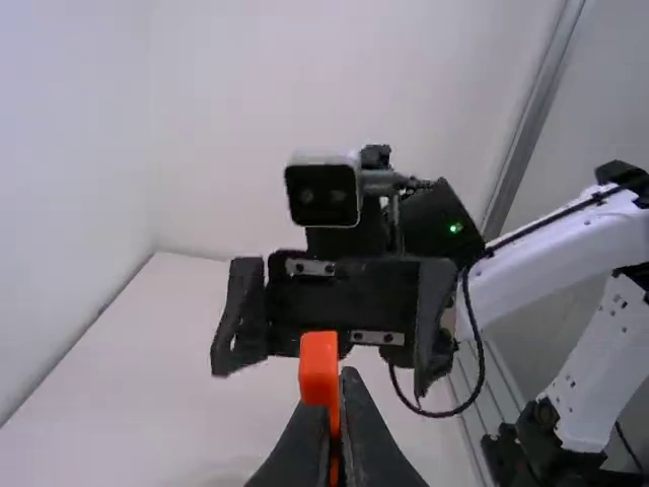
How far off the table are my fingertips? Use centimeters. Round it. 45 cm
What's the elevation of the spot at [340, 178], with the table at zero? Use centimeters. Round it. 46 cm
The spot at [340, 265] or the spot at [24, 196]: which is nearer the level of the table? the spot at [24, 196]
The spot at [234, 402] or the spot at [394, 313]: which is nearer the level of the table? the spot at [234, 402]
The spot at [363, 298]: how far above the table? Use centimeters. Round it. 39 cm
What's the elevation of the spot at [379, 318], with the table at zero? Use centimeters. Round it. 38 cm
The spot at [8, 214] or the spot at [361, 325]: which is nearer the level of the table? the spot at [8, 214]
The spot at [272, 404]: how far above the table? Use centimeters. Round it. 0 cm
